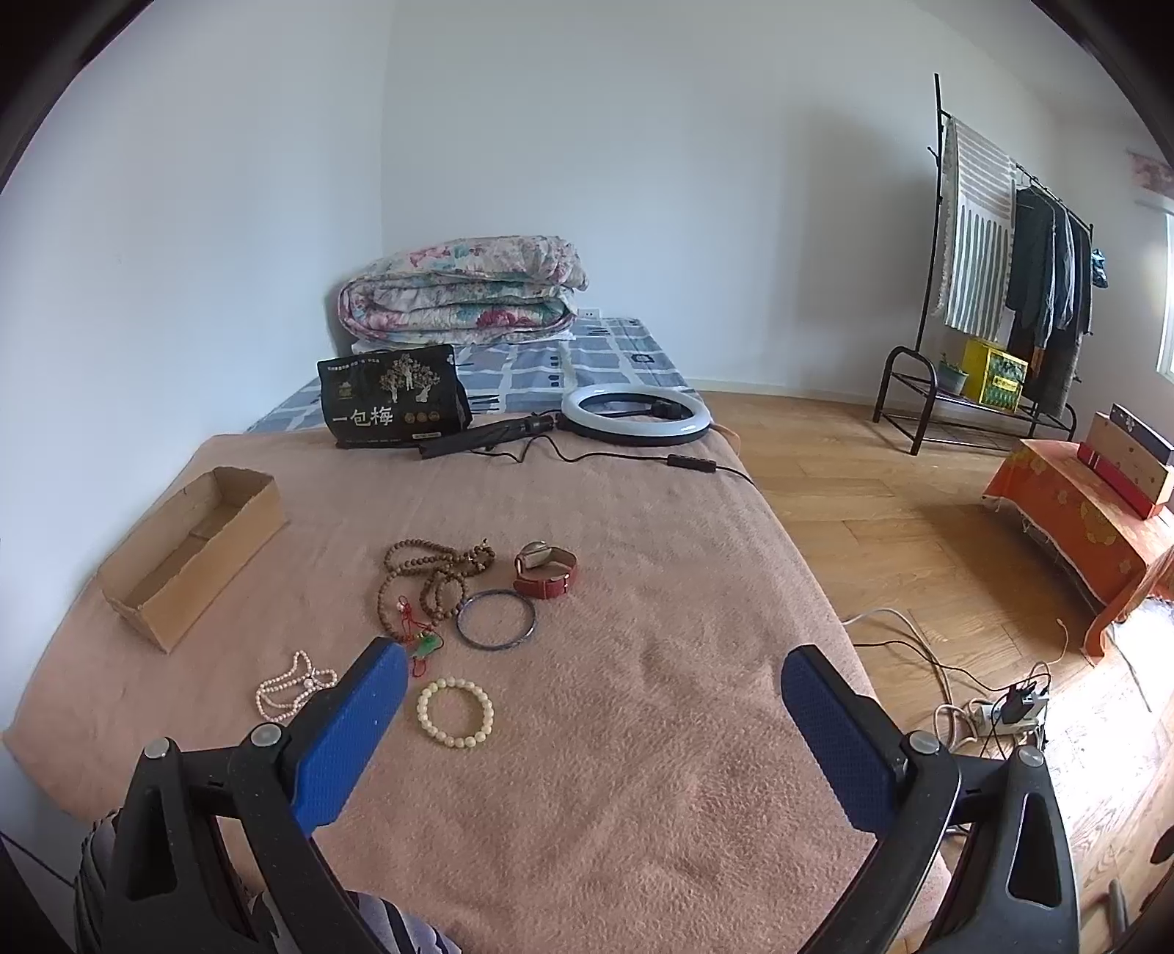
Operator: which is smaller irl, the red-strapped watch at pixel (536, 555) or the black snack bag at pixel (381, 398)
1. the red-strapped watch
2. the black snack bag
Robot: 1. the red-strapped watch
Operator: which way does the cardboard box at pixel (213, 548) need to move to get to the clothes rack at pixel (923, 385)? left or right?
1. left
2. right
Robot: 2. right
Operator: If the black snack bag at pixel (381, 398) had to go to where the red-strapped watch at pixel (536, 555) is, what would the move be in the camera's left/right, up/down and forward/back directions?
1. right by 26.7 cm; up by 21.4 cm; back by 18.8 cm
2. left by 26.7 cm; down by 21.4 cm; back by 18.8 cm
3. right by 26.7 cm; down by 21.4 cm; back by 18.8 cm
4. left by 26.7 cm; up by 21.4 cm; back by 18.8 cm
Robot: 3. right by 26.7 cm; down by 21.4 cm; back by 18.8 cm
Operator: Looking at the frame, which way is the cardboard box at pixel (213, 548) from the clothes rack at pixel (923, 385), up or down?
1. down
2. up
Robot: 1. down
Operator: The clothes rack at pixel (923, 385) is the target. Does the red-strapped watch at pixel (536, 555) need to go farther from the camera or closer to it to reach it? Pick one.
1. closer
2. farther
Robot: 2. farther
Operator: Relative to where the cardboard box at pixel (213, 548) is, is the black snack bag at pixel (381, 398) farther from the lens or closer to it?
1. closer
2. farther
Robot: 2. farther
